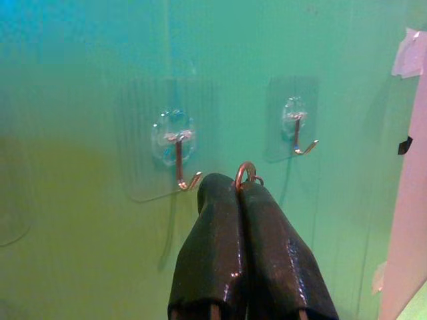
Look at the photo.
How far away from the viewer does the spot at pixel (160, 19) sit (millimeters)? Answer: around 133 mm
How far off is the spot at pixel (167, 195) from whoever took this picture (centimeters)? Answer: around 15.8 cm
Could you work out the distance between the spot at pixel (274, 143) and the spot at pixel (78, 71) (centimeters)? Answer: around 13.5 cm
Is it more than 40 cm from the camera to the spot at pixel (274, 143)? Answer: no
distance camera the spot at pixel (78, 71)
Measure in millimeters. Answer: around 117 mm
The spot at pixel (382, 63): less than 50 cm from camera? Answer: yes
